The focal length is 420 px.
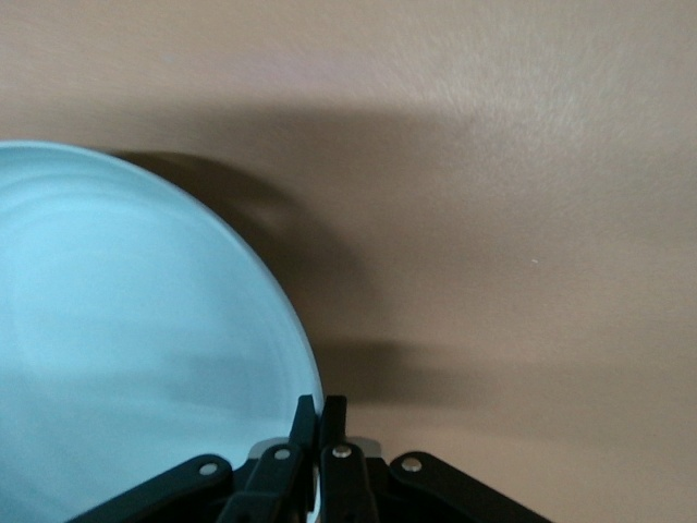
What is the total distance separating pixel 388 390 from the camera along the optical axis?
176mm

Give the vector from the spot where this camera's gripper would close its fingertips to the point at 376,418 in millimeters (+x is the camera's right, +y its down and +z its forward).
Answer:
(22, 7, 17)

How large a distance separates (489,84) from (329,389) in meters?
0.132

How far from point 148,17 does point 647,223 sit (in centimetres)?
18.6

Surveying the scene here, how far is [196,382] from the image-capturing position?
0.590 feet

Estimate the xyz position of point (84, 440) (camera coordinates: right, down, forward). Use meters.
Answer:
(-0.123, 0.082, 0.193)

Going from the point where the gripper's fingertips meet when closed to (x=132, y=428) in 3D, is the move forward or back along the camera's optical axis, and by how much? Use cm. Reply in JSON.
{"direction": "forward", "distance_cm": 2.6}

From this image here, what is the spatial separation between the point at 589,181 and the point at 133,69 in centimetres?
16.4

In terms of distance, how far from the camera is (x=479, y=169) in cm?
14.6

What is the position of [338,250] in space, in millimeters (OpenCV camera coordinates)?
(-5, -5, 160)

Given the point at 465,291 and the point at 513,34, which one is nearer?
the point at 513,34

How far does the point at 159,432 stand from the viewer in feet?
0.617

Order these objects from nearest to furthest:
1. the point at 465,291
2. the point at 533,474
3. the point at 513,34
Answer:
the point at 513,34, the point at 465,291, the point at 533,474

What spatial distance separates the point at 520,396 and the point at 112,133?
0.188 metres

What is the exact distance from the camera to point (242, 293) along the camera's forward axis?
16.2 cm

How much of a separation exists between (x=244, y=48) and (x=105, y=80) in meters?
0.053

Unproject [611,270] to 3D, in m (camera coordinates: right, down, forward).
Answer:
(0.095, 0.003, 0.152)

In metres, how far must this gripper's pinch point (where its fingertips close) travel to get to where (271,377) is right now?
0.026

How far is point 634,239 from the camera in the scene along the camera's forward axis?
14.8cm

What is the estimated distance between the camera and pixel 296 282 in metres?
0.166

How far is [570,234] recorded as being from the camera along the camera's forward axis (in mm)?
150

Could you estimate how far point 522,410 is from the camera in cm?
17.3

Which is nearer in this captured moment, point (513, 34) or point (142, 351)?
point (513, 34)

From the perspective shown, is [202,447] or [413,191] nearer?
[413,191]

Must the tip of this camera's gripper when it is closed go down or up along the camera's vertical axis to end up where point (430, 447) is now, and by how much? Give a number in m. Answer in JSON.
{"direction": "down", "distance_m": 0.021}

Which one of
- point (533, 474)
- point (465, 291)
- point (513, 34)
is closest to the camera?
point (513, 34)

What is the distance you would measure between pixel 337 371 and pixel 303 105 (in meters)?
0.105
